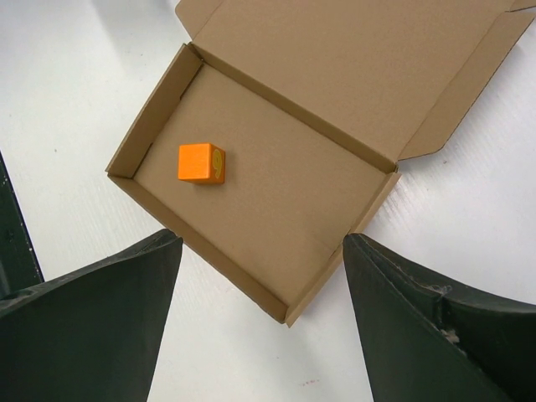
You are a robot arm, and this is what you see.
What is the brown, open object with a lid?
A cardboard box

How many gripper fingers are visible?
Two

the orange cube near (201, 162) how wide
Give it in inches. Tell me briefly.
Around 1.5 inches, I'd say.

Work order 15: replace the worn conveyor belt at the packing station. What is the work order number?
15

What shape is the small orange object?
A cube

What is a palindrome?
A palindrome is a word or phrase that reads the same forwards and backwards.

